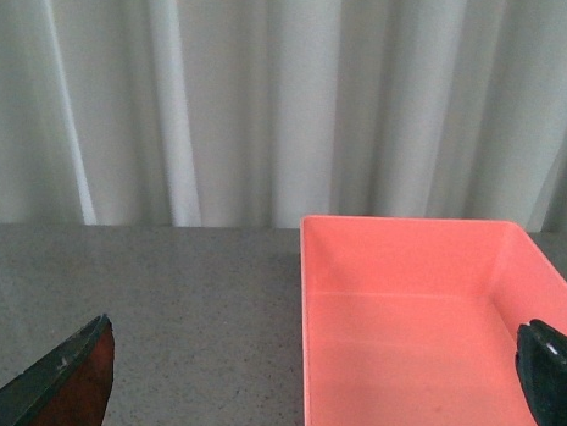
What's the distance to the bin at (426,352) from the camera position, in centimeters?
51.3 centimeters.

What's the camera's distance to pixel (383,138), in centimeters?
69.1 centimeters.

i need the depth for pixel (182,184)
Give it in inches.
28.1 inches.

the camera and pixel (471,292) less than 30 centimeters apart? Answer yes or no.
No.

